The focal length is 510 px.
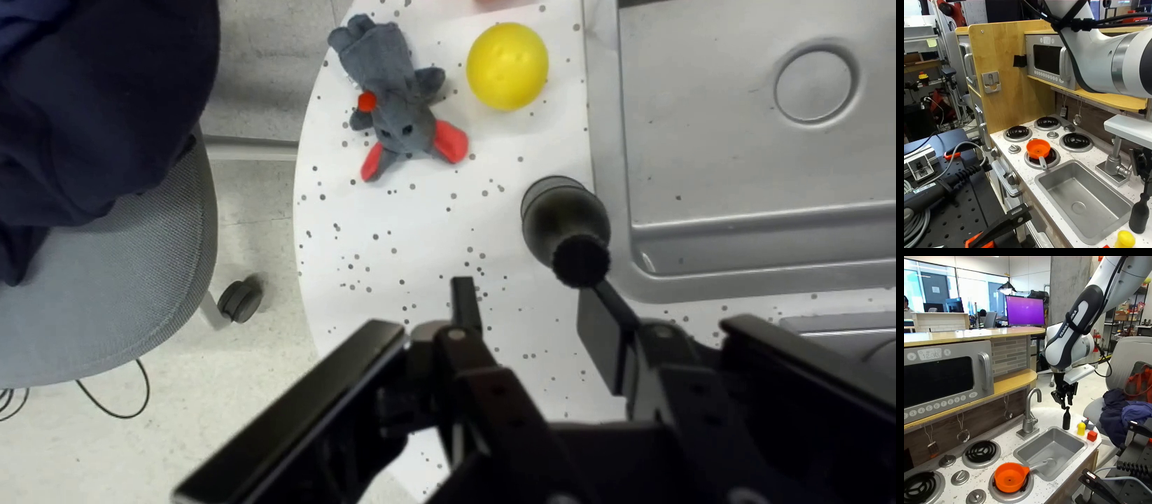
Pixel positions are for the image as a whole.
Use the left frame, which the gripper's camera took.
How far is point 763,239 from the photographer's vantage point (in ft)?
0.964

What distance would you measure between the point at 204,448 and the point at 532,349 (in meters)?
1.040

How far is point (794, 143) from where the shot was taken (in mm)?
291

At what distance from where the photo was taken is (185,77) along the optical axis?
0.355m

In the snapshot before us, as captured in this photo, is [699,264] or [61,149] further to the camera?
[61,149]

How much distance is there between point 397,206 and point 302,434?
0.191 m

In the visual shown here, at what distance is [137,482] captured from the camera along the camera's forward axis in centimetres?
113.9

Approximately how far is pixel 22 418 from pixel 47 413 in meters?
0.071

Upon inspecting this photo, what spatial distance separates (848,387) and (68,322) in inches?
21.49

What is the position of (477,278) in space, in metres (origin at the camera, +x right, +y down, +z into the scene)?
(0.017, 0.014, 0.272)

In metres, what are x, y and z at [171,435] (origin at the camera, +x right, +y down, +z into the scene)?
(-0.579, 0.386, 1.085)

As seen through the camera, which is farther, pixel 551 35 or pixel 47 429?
pixel 47 429

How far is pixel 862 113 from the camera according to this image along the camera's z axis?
0.925ft

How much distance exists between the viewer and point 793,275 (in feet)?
0.793

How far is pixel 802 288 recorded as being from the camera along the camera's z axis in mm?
242

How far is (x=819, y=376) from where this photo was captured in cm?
10.1

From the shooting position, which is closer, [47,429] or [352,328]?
[352,328]
